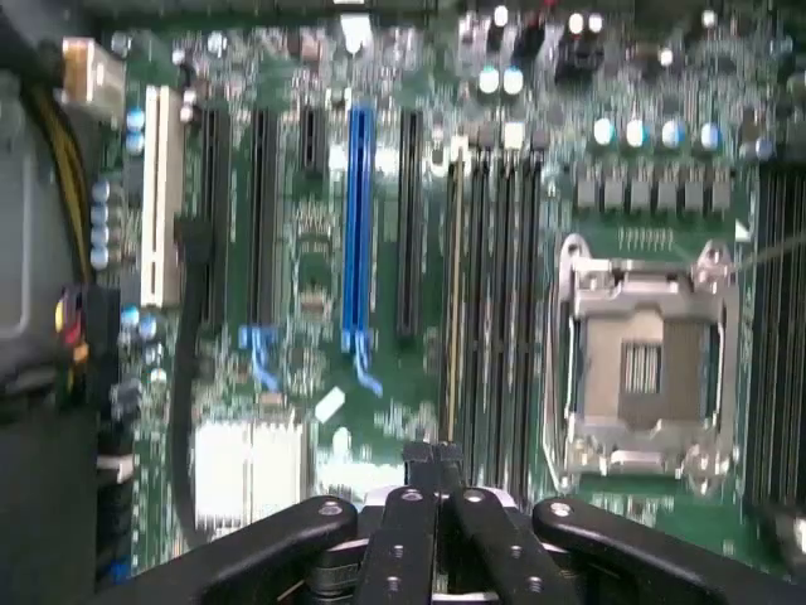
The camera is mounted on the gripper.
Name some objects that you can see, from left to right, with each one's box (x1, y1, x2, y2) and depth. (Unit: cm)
1. black cable: [0, 342, 73, 400], 15.5 cm
2. black cable: [20, 86, 82, 275], 17.9 cm
3. silver capacitor: [89, 246, 110, 271], 20.6 cm
4. green computer motherboard: [98, 4, 777, 572], 20.3 cm
5. white PCI slot: [141, 86, 185, 308], 19.8 cm
6. black cable: [167, 218, 213, 548], 18.9 cm
7. silver heatsink: [194, 417, 311, 534], 20.3 cm
8. black PCIe slot: [200, 108, 230, 330], 20.2 cm
9. black PCIe slot: [247, 110, 280, 325], 20.5 cm
10. black memory slot: [300, 106, 327, 176], 20.1 cm
11. blue PCIe slot: [341, 107, 382, 395], 20.0 cm
12. black PCIe slot: [395, 110, 423, 339], 20.5 cm
13. black PCIe slot: [462, 151, 490, 481], 20.4 cm
14. black PCIe slot: [487, 159, 518, 489], 20.3 cm
15. black memory slot: [510, 159, 540, 502], 20.3 cm
16. silver CPU socket: [543, 234, 739, 494], 20.0 cm
17. black PCIe slot: [746, 163, 806, 508], 19.9 cm

